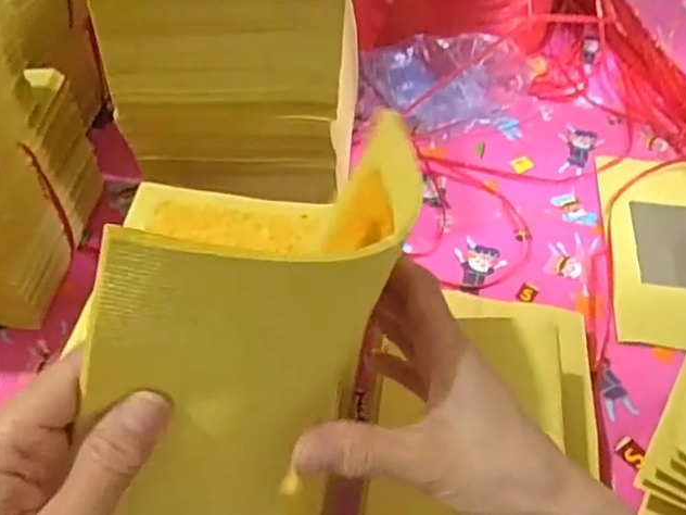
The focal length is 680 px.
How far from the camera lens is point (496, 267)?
59.8cm

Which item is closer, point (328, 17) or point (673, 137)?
point (328, 17)

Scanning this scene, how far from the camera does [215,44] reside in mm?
462

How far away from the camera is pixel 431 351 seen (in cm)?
30.4

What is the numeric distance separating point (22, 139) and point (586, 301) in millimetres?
463

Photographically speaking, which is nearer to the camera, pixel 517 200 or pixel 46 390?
pixel 46 390

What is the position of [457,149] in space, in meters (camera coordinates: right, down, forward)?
(0.119, -0.112, 0.694)

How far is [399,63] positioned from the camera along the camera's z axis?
2.298 ft

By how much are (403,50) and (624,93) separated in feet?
0.853

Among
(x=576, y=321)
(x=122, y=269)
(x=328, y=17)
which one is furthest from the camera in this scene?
(x=576, y=321)

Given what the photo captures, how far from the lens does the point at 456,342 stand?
0.999ft

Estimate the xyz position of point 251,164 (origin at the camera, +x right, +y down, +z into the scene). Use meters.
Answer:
(-0.072, -0.073, 0.539)

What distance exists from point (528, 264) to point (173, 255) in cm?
44.9

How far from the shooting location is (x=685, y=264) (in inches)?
23.82

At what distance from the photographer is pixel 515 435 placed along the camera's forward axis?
282mm

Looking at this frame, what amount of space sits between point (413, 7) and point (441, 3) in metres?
0.030

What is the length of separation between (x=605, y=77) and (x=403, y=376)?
0.608m

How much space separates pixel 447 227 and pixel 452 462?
0.377 meters

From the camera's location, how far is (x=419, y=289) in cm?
32.5

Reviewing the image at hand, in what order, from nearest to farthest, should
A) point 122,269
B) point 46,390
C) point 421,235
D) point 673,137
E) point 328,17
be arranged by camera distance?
point 122,269 < point 46,390 < point 328,17 < point 421,235 < point 673,137

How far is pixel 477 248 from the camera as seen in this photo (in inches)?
24.08

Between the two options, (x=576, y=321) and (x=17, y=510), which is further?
(x=576, y=321)

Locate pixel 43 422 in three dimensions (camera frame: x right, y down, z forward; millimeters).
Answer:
(-99, 55, 231)
